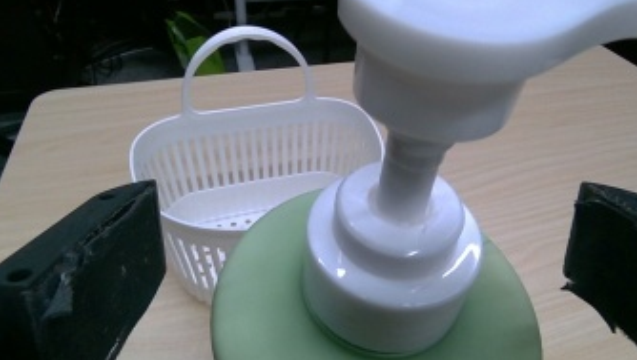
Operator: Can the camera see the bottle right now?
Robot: yes
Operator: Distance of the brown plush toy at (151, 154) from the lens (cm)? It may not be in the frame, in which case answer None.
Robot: None
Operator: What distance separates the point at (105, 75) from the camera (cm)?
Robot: 164.0 cm
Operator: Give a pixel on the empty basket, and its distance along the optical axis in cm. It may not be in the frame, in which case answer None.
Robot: (248, 151), 32.0 cm
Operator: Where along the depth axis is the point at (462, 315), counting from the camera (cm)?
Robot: 10.0 cm
